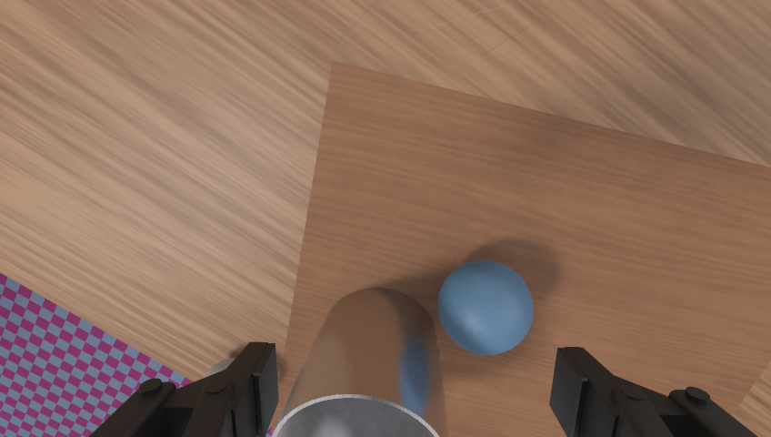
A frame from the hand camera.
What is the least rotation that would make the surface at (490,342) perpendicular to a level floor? 77°
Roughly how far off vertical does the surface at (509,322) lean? 67°
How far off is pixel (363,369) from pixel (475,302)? 7.0 cm
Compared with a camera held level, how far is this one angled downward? 70°
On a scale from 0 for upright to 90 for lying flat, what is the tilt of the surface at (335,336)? 2°
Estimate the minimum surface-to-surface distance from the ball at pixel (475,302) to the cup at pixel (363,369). 1.2 cm
